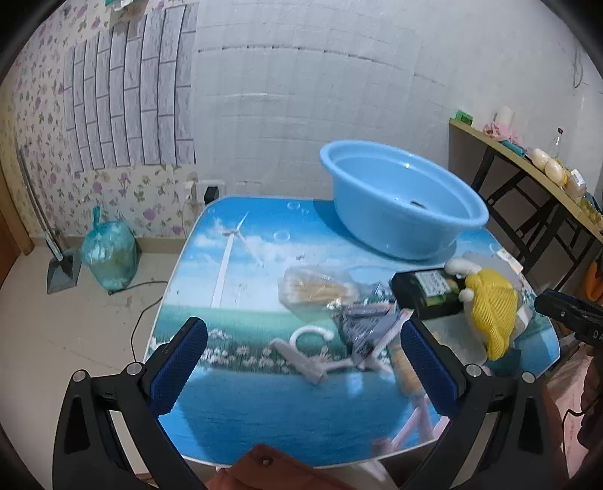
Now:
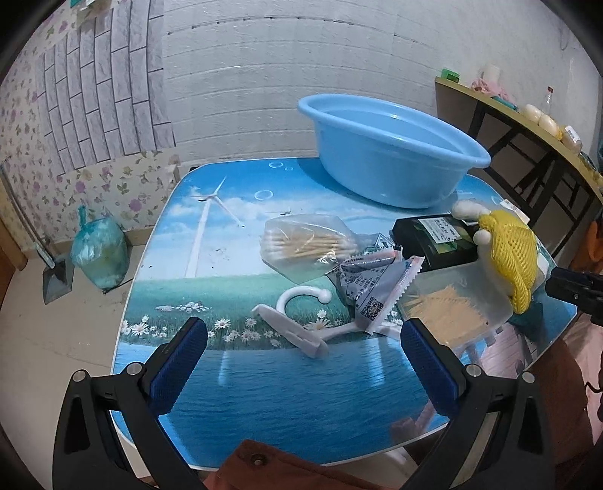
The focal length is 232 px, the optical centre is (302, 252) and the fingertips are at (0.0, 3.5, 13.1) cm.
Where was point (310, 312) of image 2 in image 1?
[315, 348]
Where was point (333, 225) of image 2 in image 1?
[341, 278]
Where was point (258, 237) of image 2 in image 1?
[276, 279]
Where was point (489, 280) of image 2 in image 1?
[471, 329]
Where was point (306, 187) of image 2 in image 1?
[320, 232]
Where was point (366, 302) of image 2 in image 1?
[361, 345]
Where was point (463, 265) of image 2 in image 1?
[448, 317]
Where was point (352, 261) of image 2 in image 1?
[353, 309]
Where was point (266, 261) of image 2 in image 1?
[283, 301]
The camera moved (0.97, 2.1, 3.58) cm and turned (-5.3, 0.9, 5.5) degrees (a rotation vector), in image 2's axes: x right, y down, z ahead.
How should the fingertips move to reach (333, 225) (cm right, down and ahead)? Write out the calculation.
Match in image 1: (341, 278)
Lens distortion: small
Corrected for the turn = (341, 278) rotated by (5.3, -0.9, -5.5) degrees = (338, 253)
Disparity in y = 253 - 225 = 28 px
Pixels from centre = 253 - 252 = 1 px
Depth = (focal length * move down - pixels from centre * move ahead) / disparity = (232 * 2.1 - 1 * 3.58) / 28 = (487.2 - 3.58) / 28 = 483.62 / 28 = 17.3 cm
Right of the camera = (x - centre x) * depth / focal length = (333 - 302) * 17.3 / 232 = 2.3 cm
Down from the camera = (y - centre y) * depth / focal length = (225 - 252) * 17.3 / 232 = -2.0 cm
From the fingertips = (right, down, depth) - fingertips = (2.3, -2.0, 17.3) - (0.0, 3.5, 13.1) = (2.3, -5.5, 4.2) cm
Between the fingers? no
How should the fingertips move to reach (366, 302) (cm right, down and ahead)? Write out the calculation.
Match in image 1: (361, 345)
Lens distortion: too large to triangulate
Depth ≈ 14.0 cm
Right of the camera ≈ 4.0 cm
Down from the camera ≈ 3.2 cm
From the fingertips = (right, down, depth) - fingertips = (4.0, 3.2, 14.0) - (0.0, 3.5, 13.1) = (4.0, -0.3, 0.9) cm
Between the fingers? maybe
